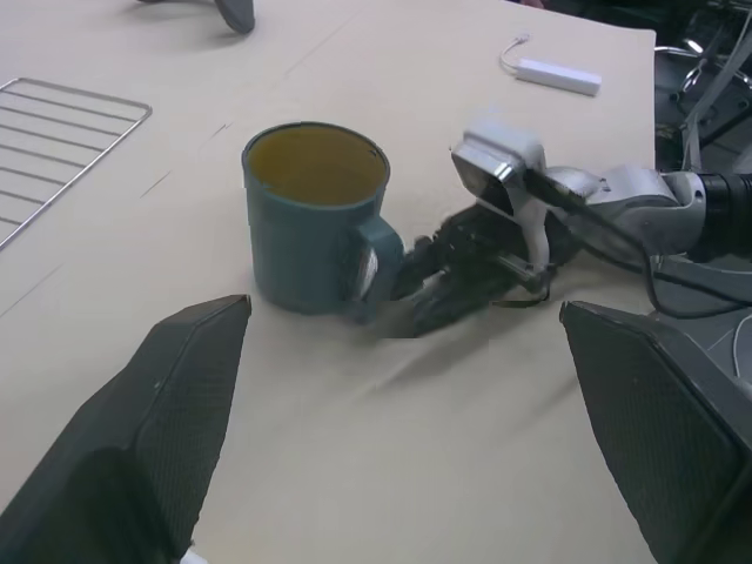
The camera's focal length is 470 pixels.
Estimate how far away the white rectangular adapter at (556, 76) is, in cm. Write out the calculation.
Physical span ≈ 9.9 cm
Endpoints: (516, 67), (599, 86)
Span in pixels = √((599 − 516)² + (86 − 67)²) = 85 px
Depth = focal length × physical span / span in pixels = 470 × 9.9 / 85 = 54.7 cm
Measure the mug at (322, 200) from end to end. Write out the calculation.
Physical span ≈ 11.9 cm
Endpoints: (314, 122), (334, 312)
Span in pixels = √((334 − 314)² + (312 − 122)²) = 191 px
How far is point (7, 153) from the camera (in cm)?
40.1
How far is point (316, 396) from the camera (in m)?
0.27
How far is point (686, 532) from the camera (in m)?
0.06
